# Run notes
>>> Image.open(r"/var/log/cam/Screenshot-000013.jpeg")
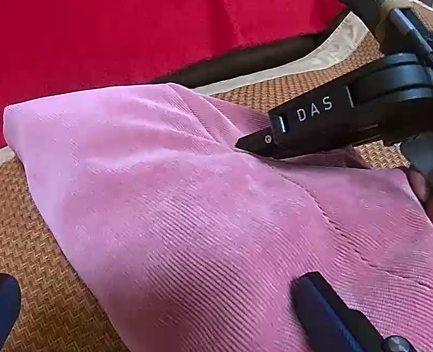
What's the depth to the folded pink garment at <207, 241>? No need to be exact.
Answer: Around 13 centimeters.
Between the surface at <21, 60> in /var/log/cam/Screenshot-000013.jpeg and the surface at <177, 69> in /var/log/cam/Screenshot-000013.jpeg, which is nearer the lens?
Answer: The surface at <21, 60> in /var/log/cam/Screenshot-000013.jpeg.
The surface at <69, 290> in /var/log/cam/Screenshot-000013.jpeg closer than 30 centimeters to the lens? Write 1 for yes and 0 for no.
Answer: 1
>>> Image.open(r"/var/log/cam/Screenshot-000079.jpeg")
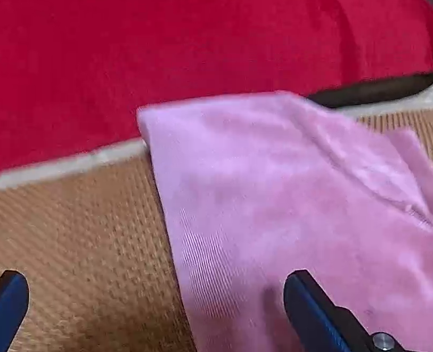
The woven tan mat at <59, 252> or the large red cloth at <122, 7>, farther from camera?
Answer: The large red cloth.
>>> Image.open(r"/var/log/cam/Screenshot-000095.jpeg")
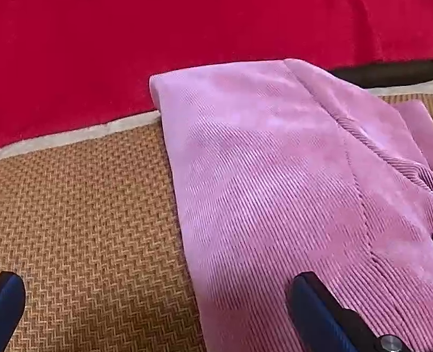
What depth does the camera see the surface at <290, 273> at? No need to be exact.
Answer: Around 13 centimeters.
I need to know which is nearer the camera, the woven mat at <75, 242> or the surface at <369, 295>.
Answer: The surface at <369, 295>.
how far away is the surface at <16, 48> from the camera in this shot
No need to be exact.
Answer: Around 40 centimeters.
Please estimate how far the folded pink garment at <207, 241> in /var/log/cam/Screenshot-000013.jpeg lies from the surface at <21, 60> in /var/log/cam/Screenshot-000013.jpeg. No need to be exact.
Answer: Around 38 centimeters.
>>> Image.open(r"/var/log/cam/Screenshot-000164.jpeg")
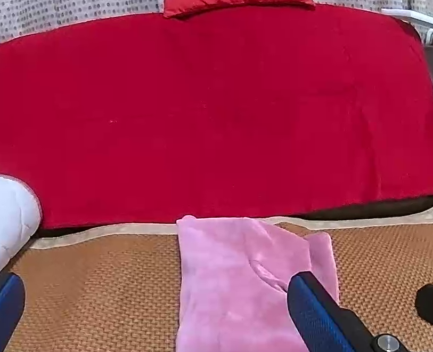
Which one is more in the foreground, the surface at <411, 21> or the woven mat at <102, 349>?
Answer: The woven mat at <102, 349>.
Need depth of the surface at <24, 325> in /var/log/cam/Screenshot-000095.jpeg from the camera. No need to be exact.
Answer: Around 19 centimeters.
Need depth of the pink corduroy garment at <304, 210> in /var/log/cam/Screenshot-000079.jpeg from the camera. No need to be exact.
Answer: Around 18 centimeters.
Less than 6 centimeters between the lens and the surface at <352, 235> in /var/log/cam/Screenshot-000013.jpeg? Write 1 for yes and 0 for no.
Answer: 0
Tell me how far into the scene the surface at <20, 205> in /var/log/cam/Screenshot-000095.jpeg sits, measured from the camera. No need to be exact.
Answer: Around 29 centimeters.
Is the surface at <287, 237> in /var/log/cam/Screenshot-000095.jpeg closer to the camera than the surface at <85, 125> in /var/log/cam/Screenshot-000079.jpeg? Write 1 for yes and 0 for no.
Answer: 1
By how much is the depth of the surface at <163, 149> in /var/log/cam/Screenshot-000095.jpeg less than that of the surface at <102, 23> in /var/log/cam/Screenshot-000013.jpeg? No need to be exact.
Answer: 6 centimeters.
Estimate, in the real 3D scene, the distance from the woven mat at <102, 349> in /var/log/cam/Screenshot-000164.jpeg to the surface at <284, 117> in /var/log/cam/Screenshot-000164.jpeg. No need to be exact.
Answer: Around 60 centimeters.
